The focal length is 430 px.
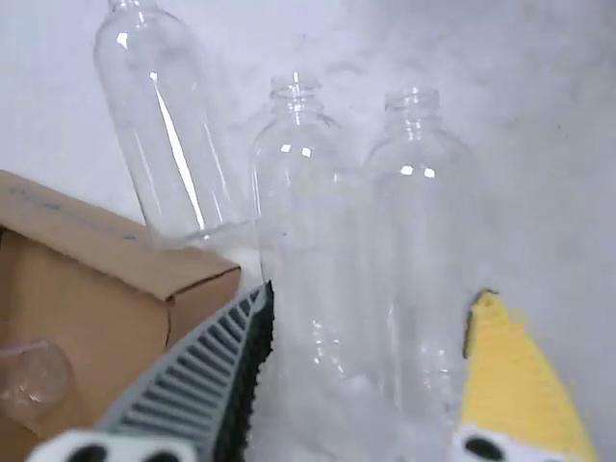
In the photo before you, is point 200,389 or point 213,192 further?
point 213,192

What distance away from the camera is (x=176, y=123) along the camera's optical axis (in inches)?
9.14

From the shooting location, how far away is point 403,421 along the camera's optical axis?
0.196 metres

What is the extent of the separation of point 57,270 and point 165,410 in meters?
0.235

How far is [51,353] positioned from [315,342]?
0.620 feet

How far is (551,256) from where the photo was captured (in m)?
0.169

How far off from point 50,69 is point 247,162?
153mm

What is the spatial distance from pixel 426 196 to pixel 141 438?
145mm

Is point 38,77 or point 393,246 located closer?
point 393,246

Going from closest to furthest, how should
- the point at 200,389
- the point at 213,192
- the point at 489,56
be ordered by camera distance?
the point at 200,389
the point at 489,56
the point at 213,192

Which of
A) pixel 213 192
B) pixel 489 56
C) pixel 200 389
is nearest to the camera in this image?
pixel 200 389

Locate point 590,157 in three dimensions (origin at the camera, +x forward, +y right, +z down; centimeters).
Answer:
(16.2, 10.5, -2.8)

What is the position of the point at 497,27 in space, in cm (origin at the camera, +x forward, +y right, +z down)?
(17.1, 7.4, -8.1)

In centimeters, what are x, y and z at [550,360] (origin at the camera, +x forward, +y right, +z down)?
(17.2, 9.5, 5.0)

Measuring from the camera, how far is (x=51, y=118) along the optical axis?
0.888 feet

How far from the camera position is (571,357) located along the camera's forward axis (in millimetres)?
169

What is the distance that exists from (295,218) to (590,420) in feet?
0.479

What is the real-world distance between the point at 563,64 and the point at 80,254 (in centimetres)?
21.4

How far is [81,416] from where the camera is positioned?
0.279 meters

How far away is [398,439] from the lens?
0.647ft

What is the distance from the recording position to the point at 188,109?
229 millimetres

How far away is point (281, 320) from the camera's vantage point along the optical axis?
0.708 ft

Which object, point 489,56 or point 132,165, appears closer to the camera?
point 489,56
